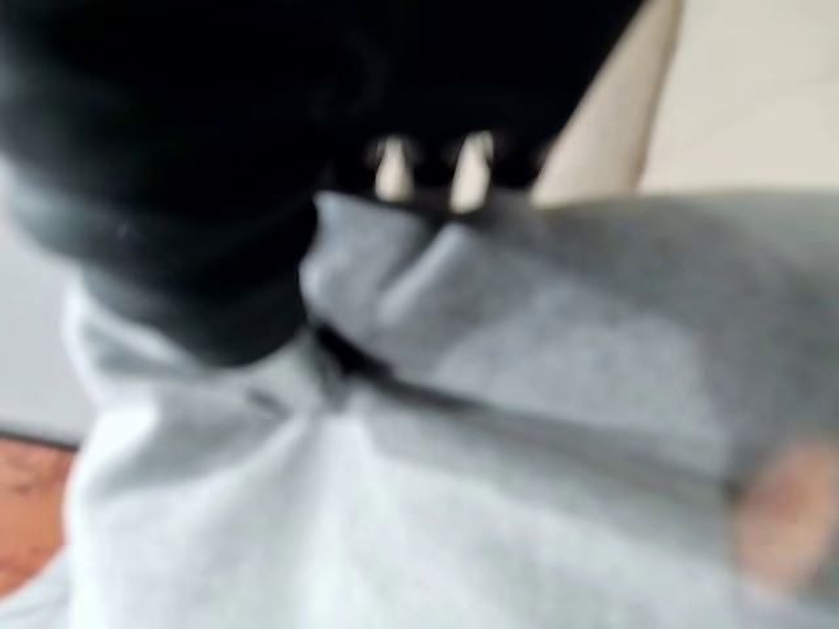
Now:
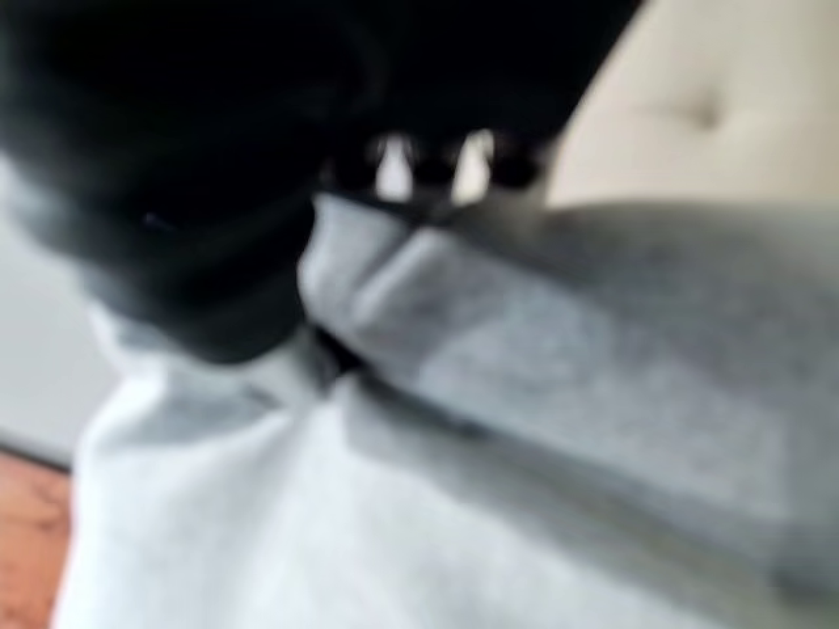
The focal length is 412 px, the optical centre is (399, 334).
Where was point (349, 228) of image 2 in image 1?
[366, 228]
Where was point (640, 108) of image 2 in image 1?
hidden
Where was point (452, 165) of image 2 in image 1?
on the gripper
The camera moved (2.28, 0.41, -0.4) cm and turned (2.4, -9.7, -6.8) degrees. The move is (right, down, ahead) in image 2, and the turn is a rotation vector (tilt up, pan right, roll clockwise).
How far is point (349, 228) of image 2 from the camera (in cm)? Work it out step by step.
In image 1: (366, 228)
Lens distortion: small
Corrected for the turn = (366, 228) rotated by (-2.4, 9.7, 6.8) degrees = (447, 247)
Disparity in x = 447 - 349 = 98 px
Pixels from centre = 447 - 399 = 48 px
Depth = (focal length * move right - pixels from centre * move ahead) / disparity = (412 * 2.28 - 48 * (-0.4)) / 98 = (939.36 - (-19.2)) / 98 = 958.56 / 98 = 9.8 cm
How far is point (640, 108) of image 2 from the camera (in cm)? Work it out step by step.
In image 1: hidden, so can't triangulate
Estimated depth ≈ 47.2 cm
